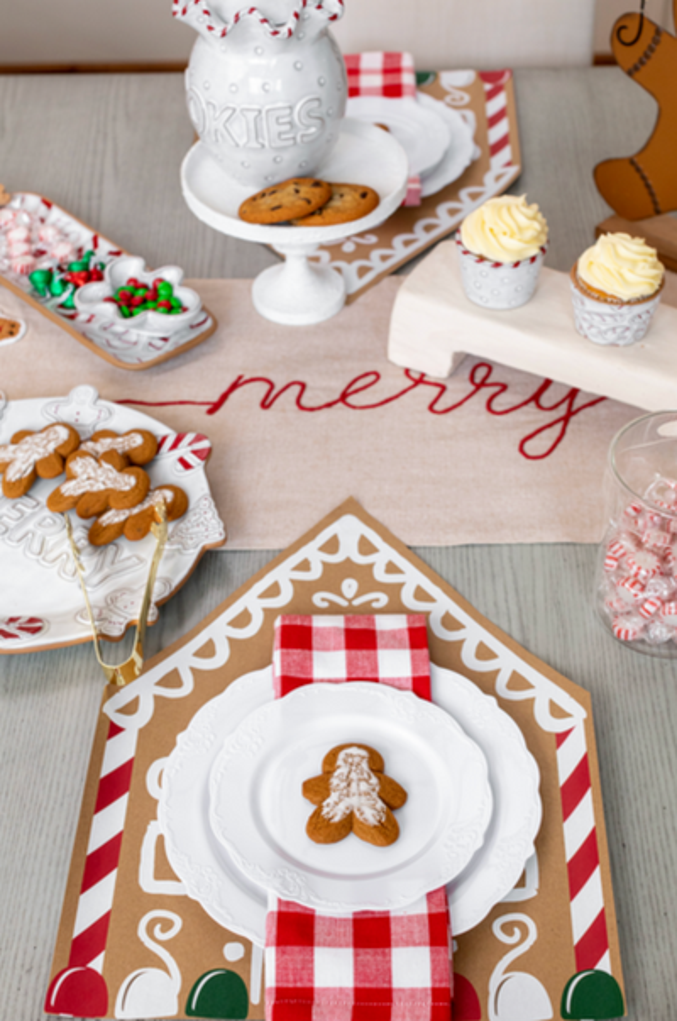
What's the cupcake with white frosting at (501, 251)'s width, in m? About 0.077 m, judging by the image.
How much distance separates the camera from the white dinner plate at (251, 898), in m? 0.957 m or so.
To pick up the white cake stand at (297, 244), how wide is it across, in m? 0.209 m, roughly.
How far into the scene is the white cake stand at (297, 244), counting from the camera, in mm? Roughly 1271 mm from the viewpoint.
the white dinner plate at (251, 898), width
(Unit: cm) The white dinner plate at (251, 898): about 27.2 cm.
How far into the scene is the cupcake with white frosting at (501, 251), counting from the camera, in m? Roughly 1.183 m.
